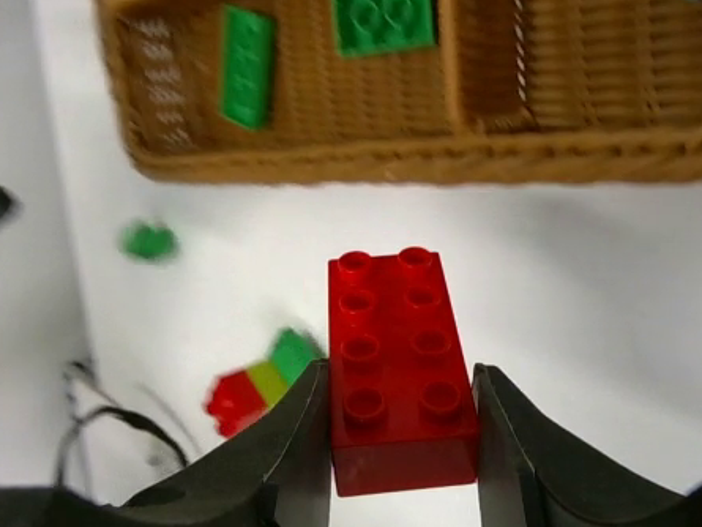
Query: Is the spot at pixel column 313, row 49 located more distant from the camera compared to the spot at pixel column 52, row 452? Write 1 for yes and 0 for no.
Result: 0
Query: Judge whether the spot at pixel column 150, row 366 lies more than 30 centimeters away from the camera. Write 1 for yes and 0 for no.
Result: 1
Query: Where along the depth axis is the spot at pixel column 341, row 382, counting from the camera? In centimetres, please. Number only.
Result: 14
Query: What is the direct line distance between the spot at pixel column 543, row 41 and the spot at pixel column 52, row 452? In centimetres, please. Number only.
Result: 84
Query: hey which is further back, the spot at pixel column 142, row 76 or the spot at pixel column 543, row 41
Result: spot at pixel column 142, row 76
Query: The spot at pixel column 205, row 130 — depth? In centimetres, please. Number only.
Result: 43
